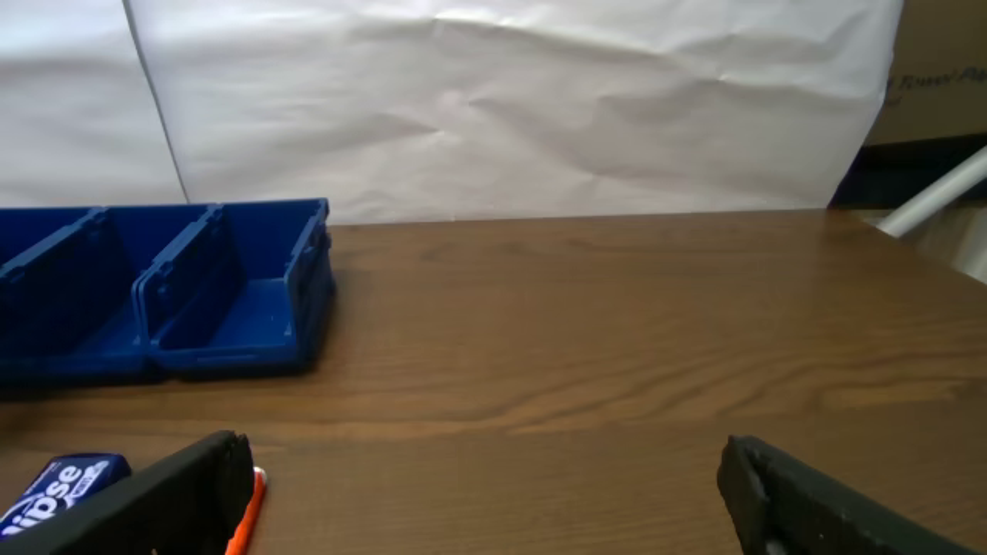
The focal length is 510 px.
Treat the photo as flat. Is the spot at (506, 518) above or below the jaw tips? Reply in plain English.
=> The spot at (506, 518) appears below the jaw tips in the photo.
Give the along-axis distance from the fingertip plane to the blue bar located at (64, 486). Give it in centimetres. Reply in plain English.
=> The forward distance from the fingertips along the approach axis to the blue bar located at (64, 486) is 9.9 centimetres.
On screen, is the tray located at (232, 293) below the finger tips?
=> No.
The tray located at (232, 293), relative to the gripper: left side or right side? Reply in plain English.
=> Relative to the end effector, the tray located at (232, 293) falls on the left.
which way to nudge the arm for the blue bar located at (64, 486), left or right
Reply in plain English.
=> To line up with the blue bar located at (64, 486), the gripper must shift left.
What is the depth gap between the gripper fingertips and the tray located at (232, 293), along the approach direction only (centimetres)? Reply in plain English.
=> Counting only the direction the gripper points, the tray located at (232, 293) is ahead of the jaw tips by 31.6 centimetres.
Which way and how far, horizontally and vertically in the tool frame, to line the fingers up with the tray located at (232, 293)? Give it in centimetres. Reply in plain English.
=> The sideways and vertical offset from the gripper's axis to the tray located at (232, 293) is 23.9 centimetres to the left and 15.0 centimetres down.
